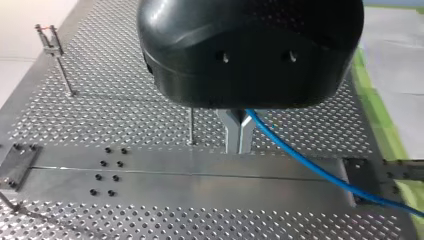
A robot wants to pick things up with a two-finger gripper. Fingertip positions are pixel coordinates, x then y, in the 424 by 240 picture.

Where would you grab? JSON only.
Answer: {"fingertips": [[30, 38], [69, 42]]}

